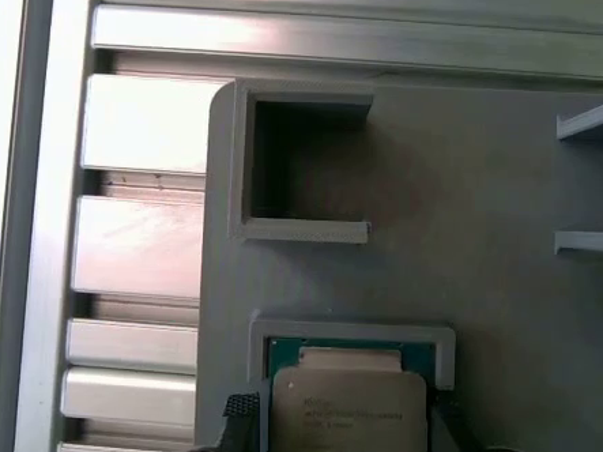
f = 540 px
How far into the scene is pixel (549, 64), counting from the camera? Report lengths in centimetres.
It's about 16.9 centimetres away.

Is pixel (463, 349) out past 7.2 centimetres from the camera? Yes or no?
Yes.

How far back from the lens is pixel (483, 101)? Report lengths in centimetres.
16.3 centimetres.

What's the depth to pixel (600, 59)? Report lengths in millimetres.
169 millimetres or so.

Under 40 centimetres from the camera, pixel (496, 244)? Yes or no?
Yes.

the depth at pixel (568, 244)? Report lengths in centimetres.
Looks like 15.5 centimetres.

